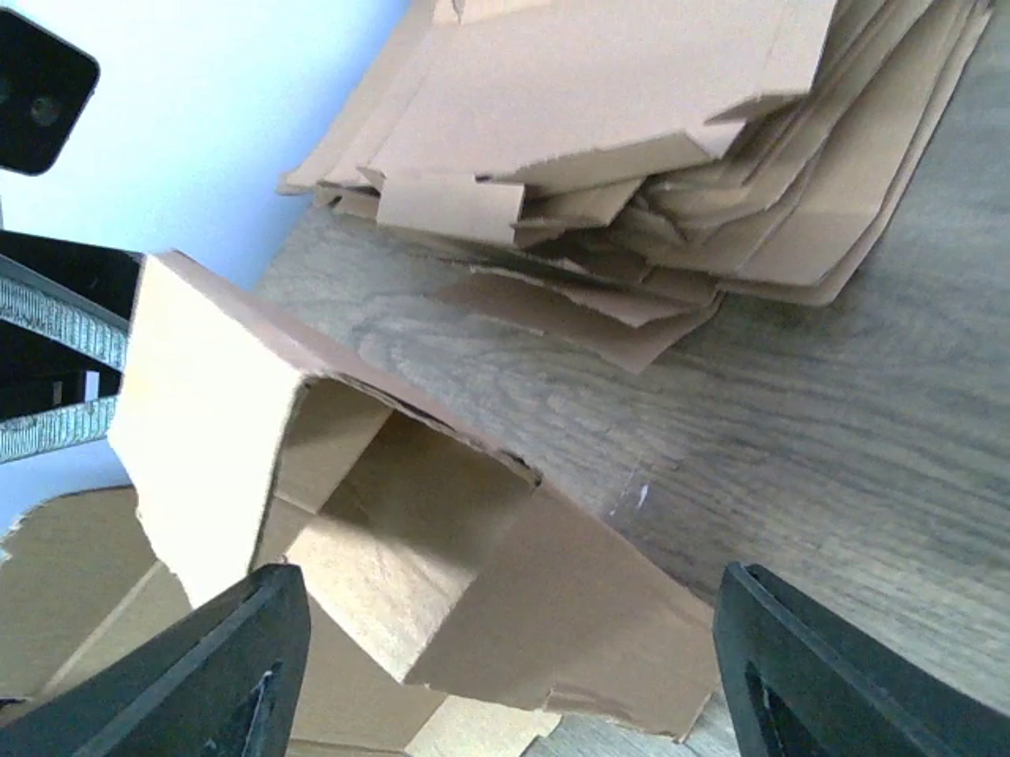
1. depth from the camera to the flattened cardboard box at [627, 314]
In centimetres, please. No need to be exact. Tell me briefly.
Roughly 29 centimeters from the viewpoint.
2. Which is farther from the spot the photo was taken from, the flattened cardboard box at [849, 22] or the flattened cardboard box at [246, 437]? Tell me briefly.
The flattened cardboard box at [849, 22] is the farther one.
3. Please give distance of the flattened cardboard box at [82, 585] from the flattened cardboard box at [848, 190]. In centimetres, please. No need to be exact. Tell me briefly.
Straight line: 35 centimeters.
